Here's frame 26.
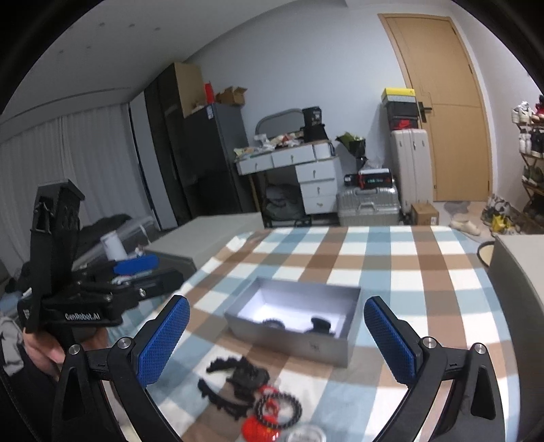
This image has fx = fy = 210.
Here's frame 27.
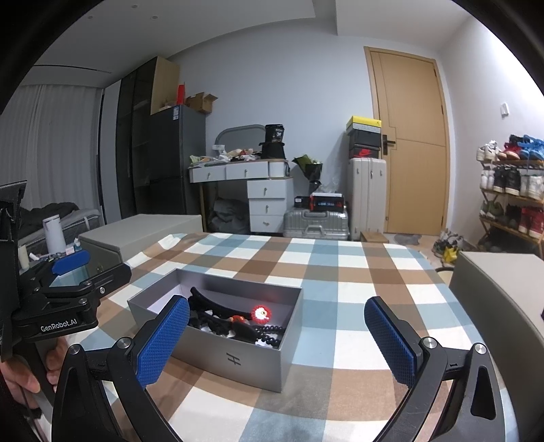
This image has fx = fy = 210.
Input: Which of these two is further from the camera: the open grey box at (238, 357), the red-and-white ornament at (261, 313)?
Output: red-and-white ornament
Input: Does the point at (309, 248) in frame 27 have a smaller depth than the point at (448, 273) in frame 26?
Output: no
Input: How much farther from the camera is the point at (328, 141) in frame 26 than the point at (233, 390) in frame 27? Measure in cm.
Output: 150.6
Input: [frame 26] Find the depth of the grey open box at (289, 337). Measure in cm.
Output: 23.7
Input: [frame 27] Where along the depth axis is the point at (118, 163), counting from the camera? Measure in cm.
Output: 208.7
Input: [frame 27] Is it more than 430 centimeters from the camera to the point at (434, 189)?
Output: no
